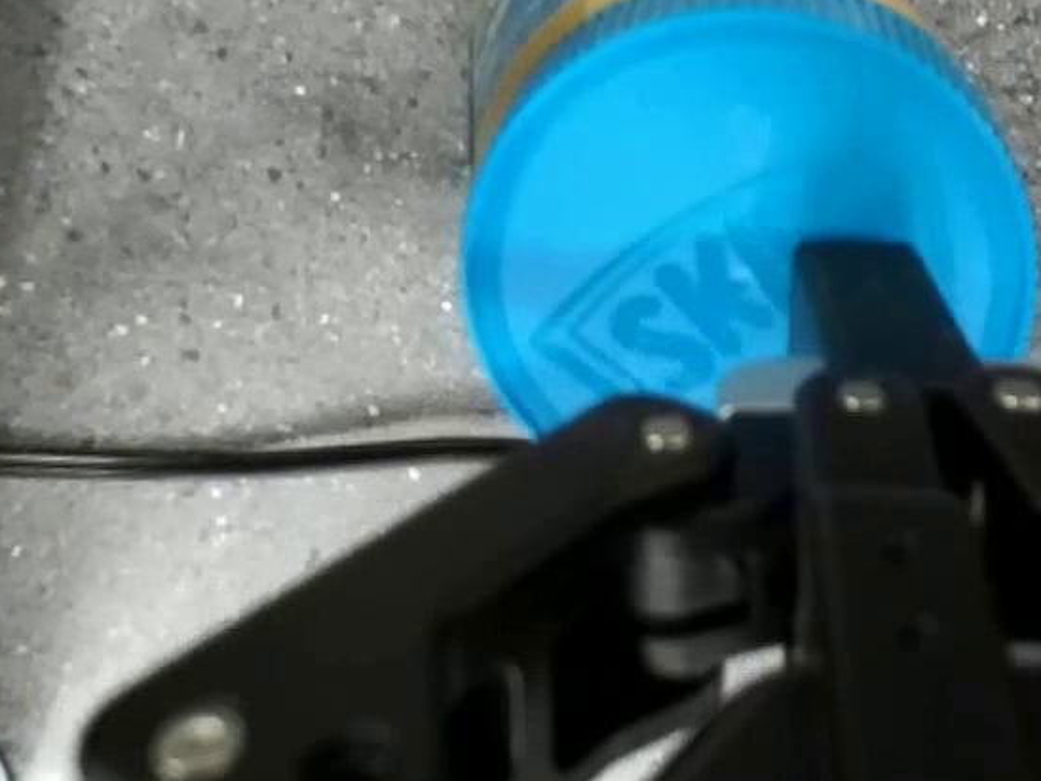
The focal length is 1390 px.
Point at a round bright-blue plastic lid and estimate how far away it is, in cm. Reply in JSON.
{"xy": [728, 130], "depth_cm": 16.5}
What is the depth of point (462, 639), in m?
0.10
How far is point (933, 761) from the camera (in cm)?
7.5
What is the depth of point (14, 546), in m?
0.33
